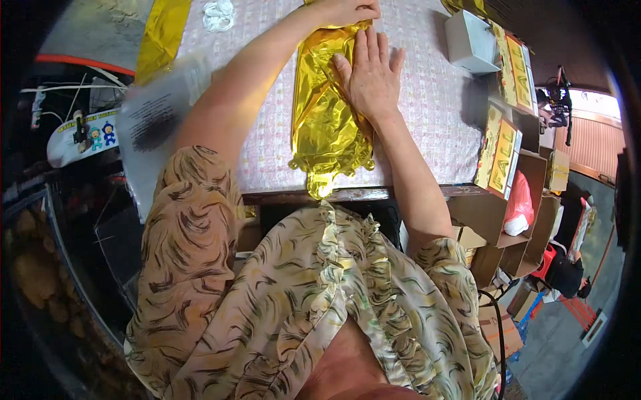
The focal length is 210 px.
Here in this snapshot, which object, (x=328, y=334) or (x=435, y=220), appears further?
(x=435, y=220)

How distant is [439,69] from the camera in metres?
0.292

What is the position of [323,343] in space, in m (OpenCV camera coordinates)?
(0.006, 0.124, 0.146)

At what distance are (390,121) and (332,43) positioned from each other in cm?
17.3

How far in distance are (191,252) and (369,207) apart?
388 millimetres

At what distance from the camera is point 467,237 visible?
88.2 cm

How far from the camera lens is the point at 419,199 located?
0.925 feet

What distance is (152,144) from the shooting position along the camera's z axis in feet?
0.918

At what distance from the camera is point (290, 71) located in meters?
0.295

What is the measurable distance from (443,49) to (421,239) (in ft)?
1.266

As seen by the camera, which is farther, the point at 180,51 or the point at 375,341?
the point at 180,51

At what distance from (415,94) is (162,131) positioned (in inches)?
18.24

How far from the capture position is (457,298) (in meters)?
0.197

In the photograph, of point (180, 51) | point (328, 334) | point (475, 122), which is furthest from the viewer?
point (475, 122)

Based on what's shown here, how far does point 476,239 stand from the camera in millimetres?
876

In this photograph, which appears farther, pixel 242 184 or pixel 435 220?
pixel 242 184

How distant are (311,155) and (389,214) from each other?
23.4 cm

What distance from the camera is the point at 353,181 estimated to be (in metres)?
0.347

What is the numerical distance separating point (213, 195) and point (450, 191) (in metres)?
0.406

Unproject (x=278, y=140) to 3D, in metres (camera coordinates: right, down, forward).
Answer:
(-0.061, -0.096, 0.323)

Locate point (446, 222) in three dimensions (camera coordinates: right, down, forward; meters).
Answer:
(0.205, 0.037, 0.277)

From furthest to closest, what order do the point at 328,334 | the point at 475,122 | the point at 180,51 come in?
the point at 475,122
the point at 180,51
the point at 328,334

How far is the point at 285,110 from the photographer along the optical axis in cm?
31.1
